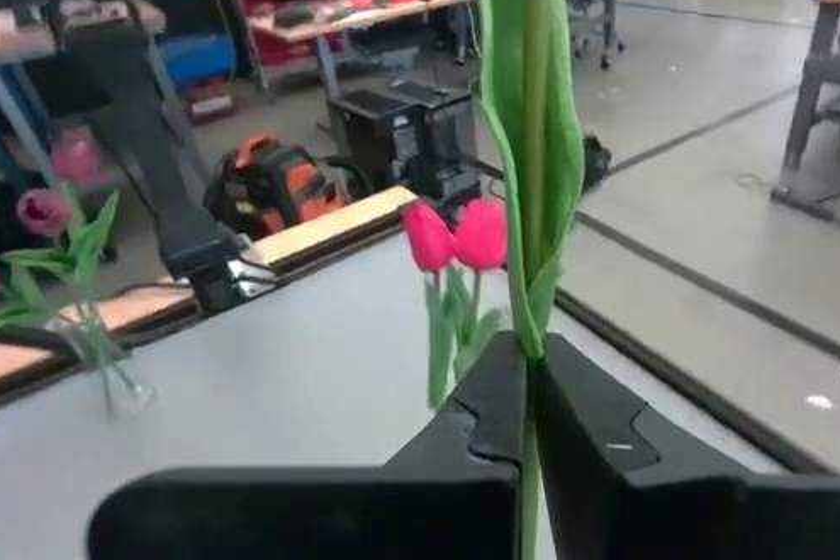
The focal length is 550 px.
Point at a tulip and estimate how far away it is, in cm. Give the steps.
Position in the image: (430, 235)
Opposite edges: (412, 205), (443, 267)
Size in pixels = √((443 − 412)² + (267 − 205)²) = 69 px
Physical size ≈ 4.8 cm
Depth = focal length × physical size ÷ size in pixels = 550 × 4.8 ÷ 69 = 38.3 cm
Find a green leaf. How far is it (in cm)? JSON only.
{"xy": [440, 333], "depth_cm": 37.8}
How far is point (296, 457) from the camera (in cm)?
58.3
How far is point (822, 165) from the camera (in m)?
2.703
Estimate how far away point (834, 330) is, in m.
1.832
